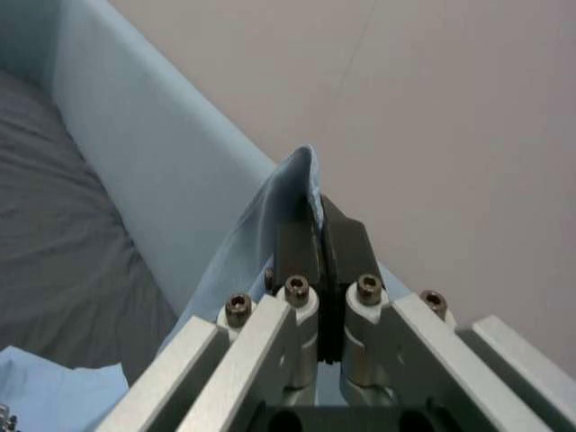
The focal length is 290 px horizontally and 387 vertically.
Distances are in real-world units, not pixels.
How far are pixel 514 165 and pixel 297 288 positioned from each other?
0.589 metres

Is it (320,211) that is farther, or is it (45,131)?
(45,131)

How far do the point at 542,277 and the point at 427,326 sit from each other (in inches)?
23.79

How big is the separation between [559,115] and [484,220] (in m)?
0.167

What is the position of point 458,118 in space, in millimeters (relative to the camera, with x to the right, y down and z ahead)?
(329, -142, 551)

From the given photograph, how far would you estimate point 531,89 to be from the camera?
0.496m

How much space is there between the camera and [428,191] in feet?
1.931

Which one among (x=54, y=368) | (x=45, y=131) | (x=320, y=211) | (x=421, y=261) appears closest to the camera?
(x=320, y=211)

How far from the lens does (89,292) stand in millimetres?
596

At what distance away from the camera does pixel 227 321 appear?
0.289 feet

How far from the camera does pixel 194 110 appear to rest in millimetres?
773

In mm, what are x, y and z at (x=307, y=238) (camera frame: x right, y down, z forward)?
(9, 6, 116)

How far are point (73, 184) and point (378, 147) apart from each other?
835mm

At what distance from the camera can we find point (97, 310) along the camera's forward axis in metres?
0.580

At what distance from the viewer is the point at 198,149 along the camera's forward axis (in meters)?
0.754

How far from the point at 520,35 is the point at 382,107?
240 millimetres

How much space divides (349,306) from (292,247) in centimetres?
3.0

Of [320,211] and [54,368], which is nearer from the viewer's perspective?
[320,211]

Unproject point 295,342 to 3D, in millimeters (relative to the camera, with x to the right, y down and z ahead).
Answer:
(3, 28, 87)

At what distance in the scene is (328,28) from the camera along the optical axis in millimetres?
670

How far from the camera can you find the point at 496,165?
0.526m

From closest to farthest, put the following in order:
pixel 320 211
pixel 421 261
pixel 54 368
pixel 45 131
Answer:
pixel 320 211
pixel 54 368
pixel 421 261
pixel 45 131

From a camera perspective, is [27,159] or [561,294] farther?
[27,159]
